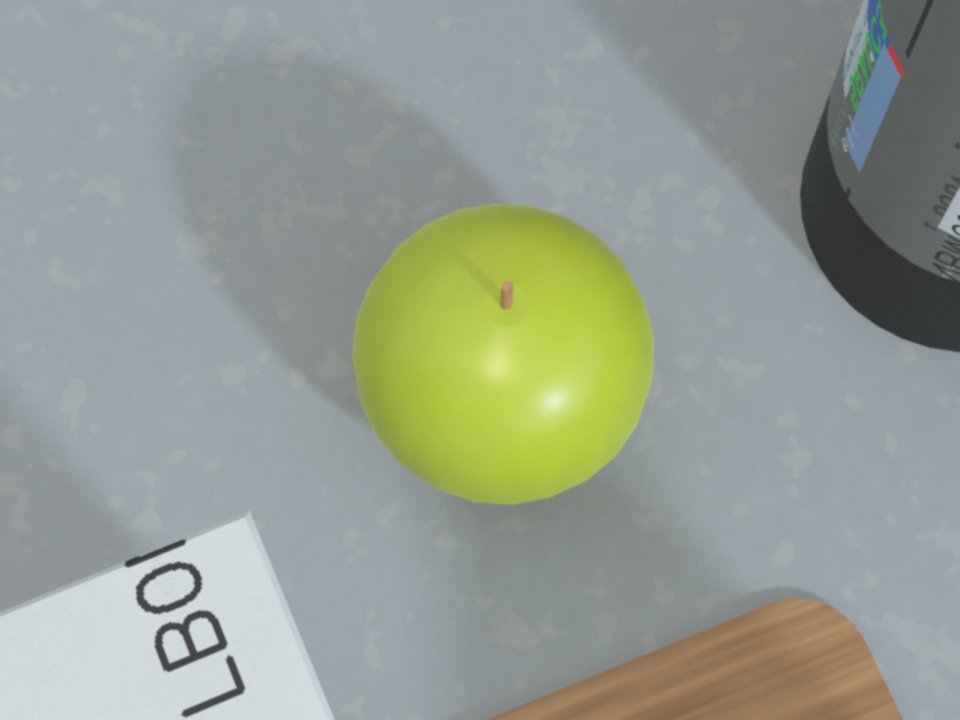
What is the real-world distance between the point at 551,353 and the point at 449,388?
22 mm

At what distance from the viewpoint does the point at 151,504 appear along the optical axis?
1.569 feet

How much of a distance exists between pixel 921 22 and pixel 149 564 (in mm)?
199

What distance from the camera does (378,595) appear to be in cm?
47.2

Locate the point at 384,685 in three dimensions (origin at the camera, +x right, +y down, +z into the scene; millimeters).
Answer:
(-21, 72, 465)

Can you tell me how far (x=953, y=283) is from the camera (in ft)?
1.499

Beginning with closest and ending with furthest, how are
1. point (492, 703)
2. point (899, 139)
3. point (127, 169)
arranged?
point (899, 139)
point (492, 703)
point (127, 169)

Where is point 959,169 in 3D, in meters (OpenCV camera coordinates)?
(0.094, -0.038, 0.412)

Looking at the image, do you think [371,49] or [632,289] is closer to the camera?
[632,289]

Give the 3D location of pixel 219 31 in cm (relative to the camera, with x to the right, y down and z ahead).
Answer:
(-6.5, -8.2, 51.9)

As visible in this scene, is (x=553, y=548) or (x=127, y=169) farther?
(x=127, y=169)

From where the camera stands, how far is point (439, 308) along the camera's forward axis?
43.2 centimetres

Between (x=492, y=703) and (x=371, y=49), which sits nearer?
(x=492, y=703)

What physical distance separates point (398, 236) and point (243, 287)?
39 millimetres

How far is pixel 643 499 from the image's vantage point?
480mm

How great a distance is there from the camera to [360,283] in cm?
49.7

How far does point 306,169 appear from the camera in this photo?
0.507 meters

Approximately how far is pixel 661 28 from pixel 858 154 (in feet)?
0.301

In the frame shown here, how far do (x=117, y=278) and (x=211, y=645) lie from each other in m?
0.255

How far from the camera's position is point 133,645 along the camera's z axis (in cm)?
25.4

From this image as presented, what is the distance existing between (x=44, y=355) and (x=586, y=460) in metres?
0.135

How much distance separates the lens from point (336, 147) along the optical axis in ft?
1.670

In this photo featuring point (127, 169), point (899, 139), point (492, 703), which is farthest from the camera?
point (127, 169)
